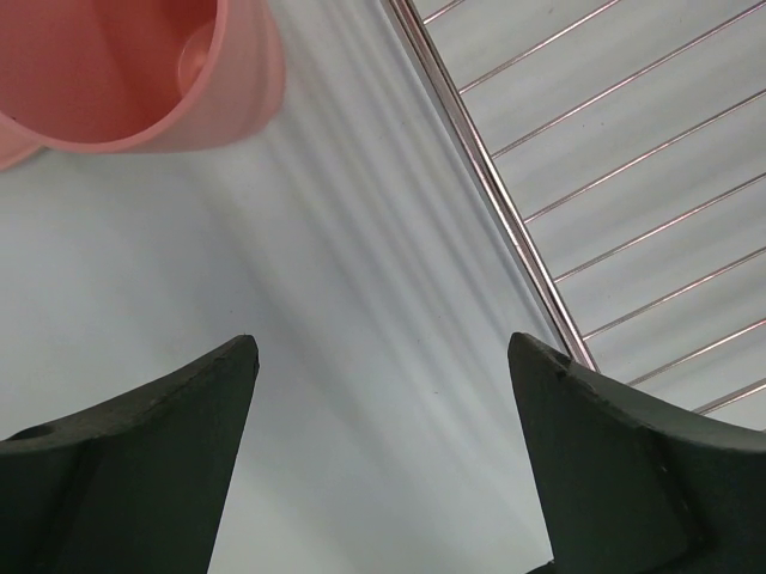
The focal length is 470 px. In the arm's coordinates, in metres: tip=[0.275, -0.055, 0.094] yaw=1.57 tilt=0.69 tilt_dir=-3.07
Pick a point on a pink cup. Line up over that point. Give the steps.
Pink cup: at (104, 77)
Spot straight below the gripper: (393, 292)
Offset right in the picture ~ -0.103 m
Offset up in the picture ~ 0.092 m
Picture right, in the arm's axes = (cos(yaw), sin(yaw)) = (cos(1.57), sin(1.57)) = (0.001, 1.000)
Picture up, in the arm's axes = (-sin(yaw), cos(yaw)) = (-1.000, 0.001)
Move = offset right * picture right + offset up * picture up = -0.103 * (0.001, 1.000) + 0.092 * (-1.000, 0.001) = (-0.092, -0.103) m
Goal = tip + move = (0.275, -0.055) + (-0.092, -0.103) = (0.183, -0.158) m
Length of the move = sqrt((-0.092)**2 + (-0.103)**2) = 0.138 m
Lined up already (within 0.02 m)? 0.138 >= 0.02, so no
